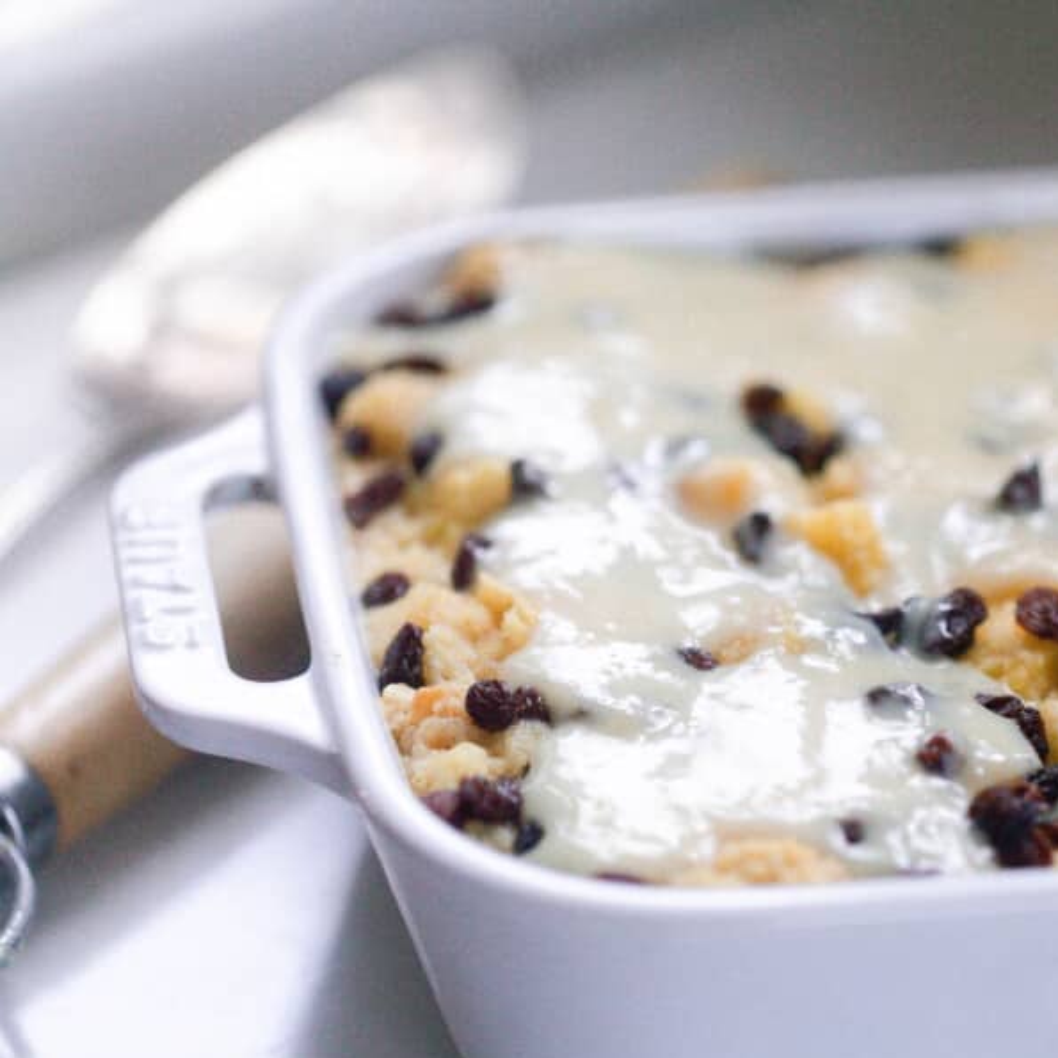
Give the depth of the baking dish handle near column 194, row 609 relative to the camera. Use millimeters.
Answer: Somewhere near 592 mm.
